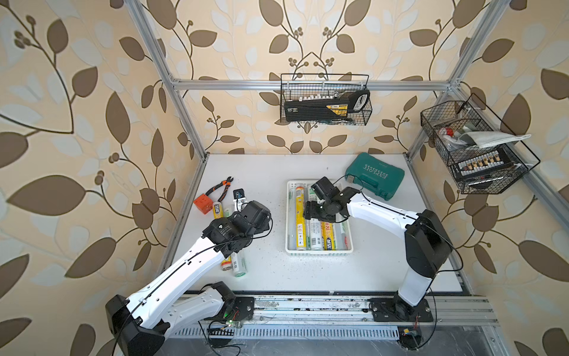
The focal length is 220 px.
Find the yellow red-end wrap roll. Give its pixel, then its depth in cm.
(226, 264), 82.5 cm
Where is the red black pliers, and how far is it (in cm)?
(227, 182), 109.1 cm
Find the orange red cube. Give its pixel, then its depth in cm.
(203, 203), 96.9 cm
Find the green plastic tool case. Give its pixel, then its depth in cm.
(366, 169), 109.6 cm
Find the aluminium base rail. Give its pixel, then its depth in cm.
(273, 307), 76.6 cm
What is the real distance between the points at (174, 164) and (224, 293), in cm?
62.4
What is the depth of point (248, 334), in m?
0.714
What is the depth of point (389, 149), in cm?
123.3
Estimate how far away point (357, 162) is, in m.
1.137
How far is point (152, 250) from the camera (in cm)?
83.8
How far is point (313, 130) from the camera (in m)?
1.139
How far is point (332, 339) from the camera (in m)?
0.702
